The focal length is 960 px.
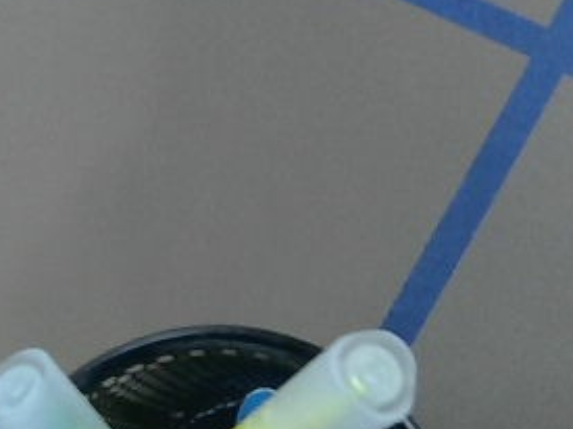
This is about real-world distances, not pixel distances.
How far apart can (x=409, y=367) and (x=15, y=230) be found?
163 mm

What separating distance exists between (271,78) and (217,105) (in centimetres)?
1.8

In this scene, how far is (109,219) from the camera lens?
28.0 cm

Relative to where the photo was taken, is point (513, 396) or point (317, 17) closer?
point (513, 396)

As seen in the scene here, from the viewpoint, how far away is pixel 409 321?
0.874ft

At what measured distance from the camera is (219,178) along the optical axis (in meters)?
0.281

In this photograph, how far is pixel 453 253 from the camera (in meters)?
0.271

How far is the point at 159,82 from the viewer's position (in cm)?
29.1

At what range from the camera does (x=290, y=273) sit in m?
0.272

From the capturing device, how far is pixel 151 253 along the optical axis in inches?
10.90

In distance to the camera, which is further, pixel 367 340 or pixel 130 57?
pixel 130 57

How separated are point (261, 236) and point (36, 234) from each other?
0.220ft

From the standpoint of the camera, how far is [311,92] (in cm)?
28.6

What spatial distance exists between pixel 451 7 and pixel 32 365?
184 millimetres

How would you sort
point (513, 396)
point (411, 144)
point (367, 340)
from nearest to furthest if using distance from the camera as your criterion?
1. point (367, 340)
2. point (513, 396)
3. point (411, 144)

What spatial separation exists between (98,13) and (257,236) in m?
0.087

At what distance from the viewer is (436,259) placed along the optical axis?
0.887 ft

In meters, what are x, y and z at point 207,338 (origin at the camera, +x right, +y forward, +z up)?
(-0.016, 0.194, -0.025)

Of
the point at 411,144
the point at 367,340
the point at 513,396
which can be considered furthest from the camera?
the point at 411,144

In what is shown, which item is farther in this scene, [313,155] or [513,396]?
[313,155]

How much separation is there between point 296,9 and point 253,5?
1.3cm

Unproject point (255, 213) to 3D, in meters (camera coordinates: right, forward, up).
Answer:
(-0.009, 0.278, 0.000)

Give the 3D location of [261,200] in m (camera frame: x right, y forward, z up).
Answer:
(-0.007, 0.278, 0.004)
